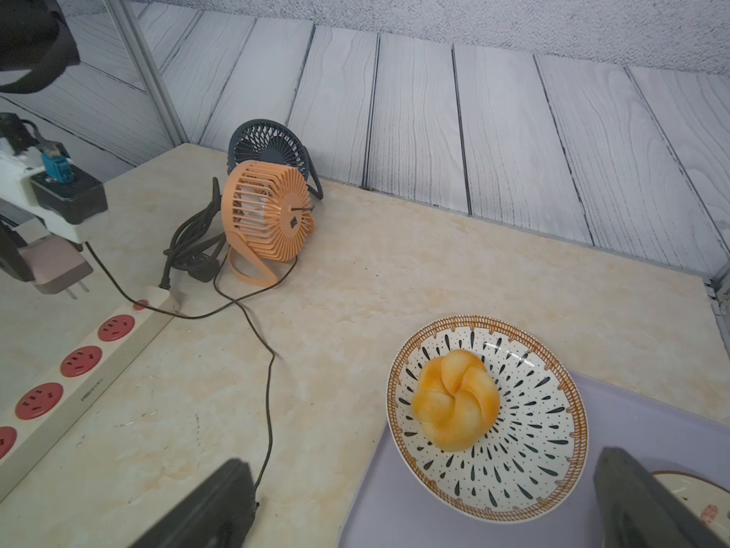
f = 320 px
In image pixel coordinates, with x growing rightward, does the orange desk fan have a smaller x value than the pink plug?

no

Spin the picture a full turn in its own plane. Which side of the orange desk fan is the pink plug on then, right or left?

left

